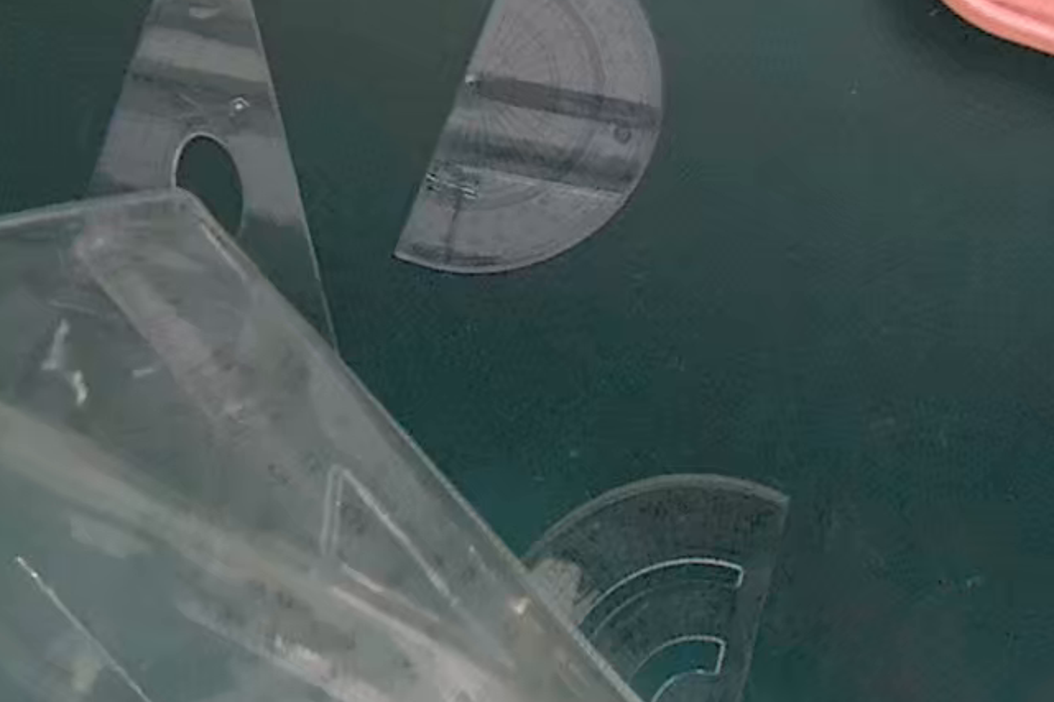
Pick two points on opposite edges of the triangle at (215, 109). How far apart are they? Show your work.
Physical size ≈ 4.1 cm
Opposite edges: (106, 138), (275, 94)
Apparent size = √((275 − 106)² + (138 − 94)²) = 175 px
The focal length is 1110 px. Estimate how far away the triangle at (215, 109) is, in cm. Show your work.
Distance = focal length × physical size / apparent size = 1110 × 4.1 / 175 = 26.0 cm
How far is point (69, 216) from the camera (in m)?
0.261
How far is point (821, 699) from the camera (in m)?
0.235
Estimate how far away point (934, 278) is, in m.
0.263
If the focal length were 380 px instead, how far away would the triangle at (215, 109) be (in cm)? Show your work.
Distance = focal length × physical size / apparent size = 380 × 4.1 / 175 = 8.9 cm
